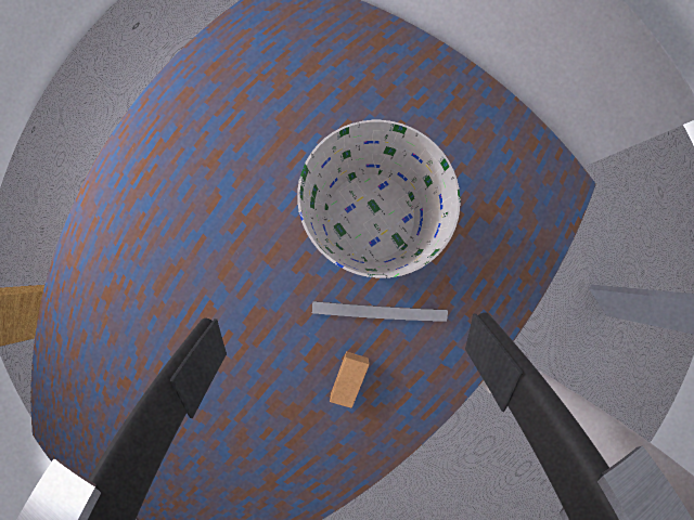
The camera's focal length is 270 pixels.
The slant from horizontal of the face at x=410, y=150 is 87°.
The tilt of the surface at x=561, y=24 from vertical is 0°.
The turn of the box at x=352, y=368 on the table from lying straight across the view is 72°.
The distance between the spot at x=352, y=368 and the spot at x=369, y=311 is 3.5 in.
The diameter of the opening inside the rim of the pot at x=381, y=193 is 6.5 in.
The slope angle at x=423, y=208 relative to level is 77°.
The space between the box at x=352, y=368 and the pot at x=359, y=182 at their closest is 5.2 in.
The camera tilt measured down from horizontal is 89°.
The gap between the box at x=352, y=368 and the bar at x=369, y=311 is 2.2 in.
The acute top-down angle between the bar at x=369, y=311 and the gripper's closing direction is 5°.
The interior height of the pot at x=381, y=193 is 5.2 in.
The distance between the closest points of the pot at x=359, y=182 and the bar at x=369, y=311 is 2.5 in.
